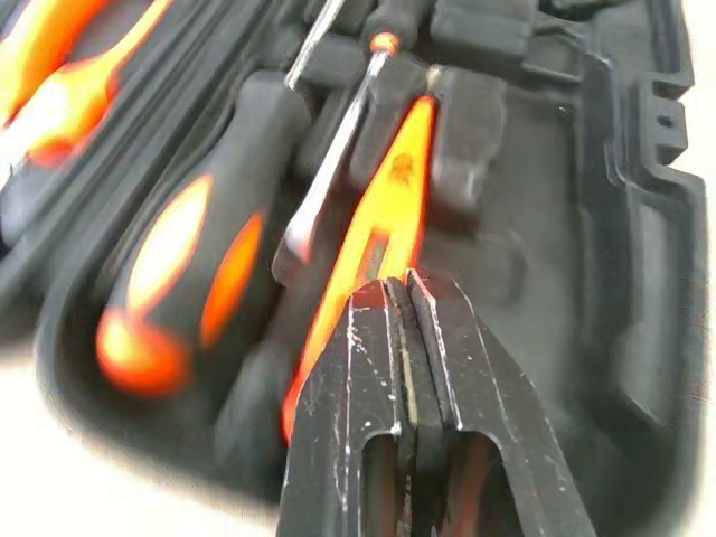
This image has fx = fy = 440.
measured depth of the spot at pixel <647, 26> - 15.6 centimeters.
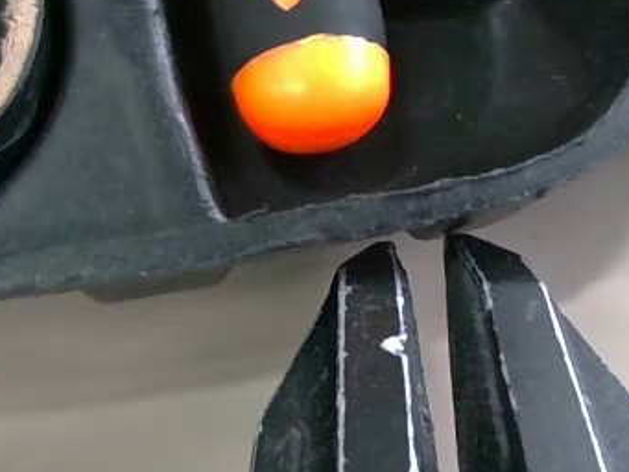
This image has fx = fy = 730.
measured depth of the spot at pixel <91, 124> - 8.9 centimeters.
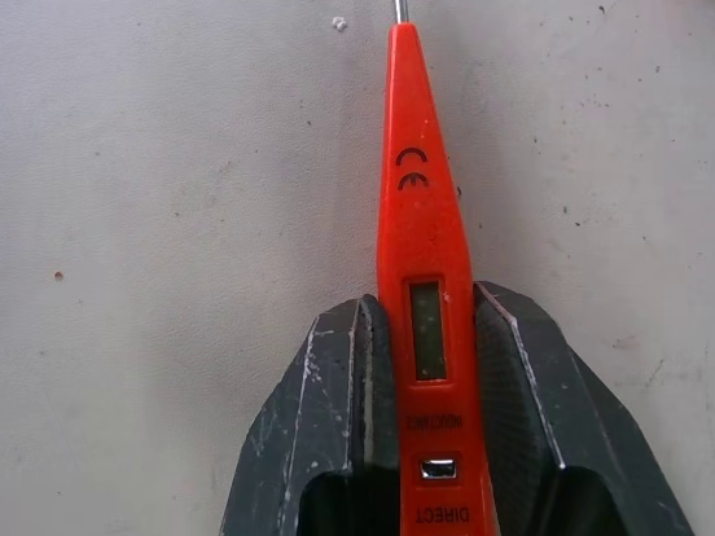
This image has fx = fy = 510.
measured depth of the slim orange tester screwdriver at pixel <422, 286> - 9.2 centimeters.
